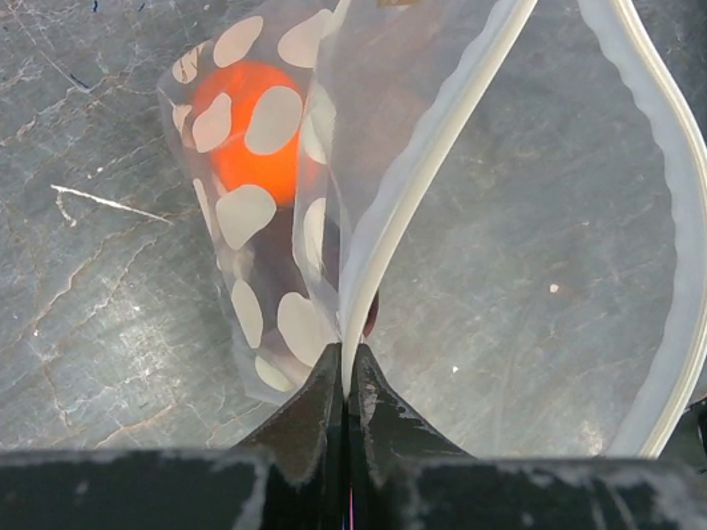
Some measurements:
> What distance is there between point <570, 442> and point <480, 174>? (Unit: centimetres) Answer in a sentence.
The straight-line distance between point <570, 442> and point <480, 174> is 22.7 centimetres.
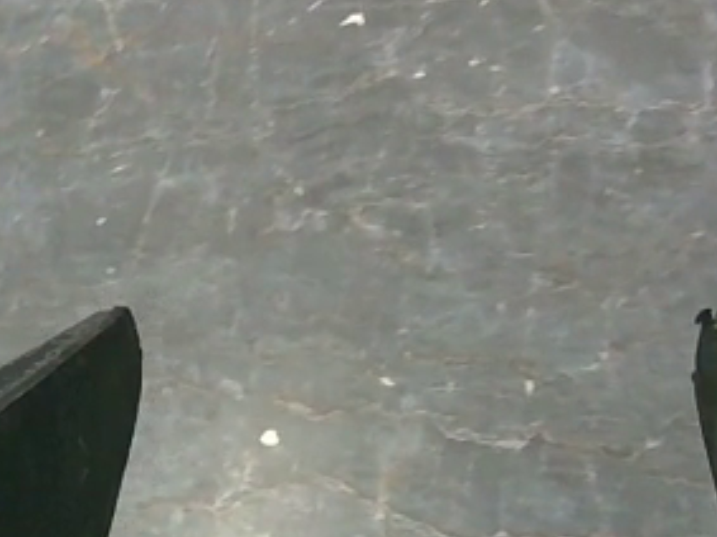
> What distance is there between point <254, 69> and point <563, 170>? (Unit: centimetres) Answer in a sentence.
The straight-line distance between point <254, 69> and point <563, 170> is 16.0 centimetres.
